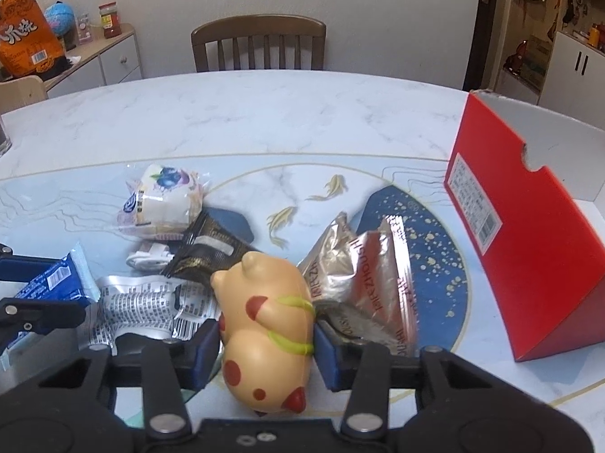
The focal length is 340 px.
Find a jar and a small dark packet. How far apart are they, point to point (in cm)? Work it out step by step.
Jar: at (108, 10), depth ≈ 85.5 cm
Small dark packet: at (208, 249), depth ≈ 20.8 cm
Gap across the image ≈ 99.3 cm
Depth gap = 85.5 - 20.8 = 64.7 cm
Total distance = √(gap across the image² + depth gap²) = √(99.3² + 64.7²) = 118.5 cm
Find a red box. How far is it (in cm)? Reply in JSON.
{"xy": [540, 186], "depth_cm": 16.3}
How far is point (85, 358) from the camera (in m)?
0.081
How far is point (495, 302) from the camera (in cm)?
21.8
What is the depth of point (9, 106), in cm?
58.5
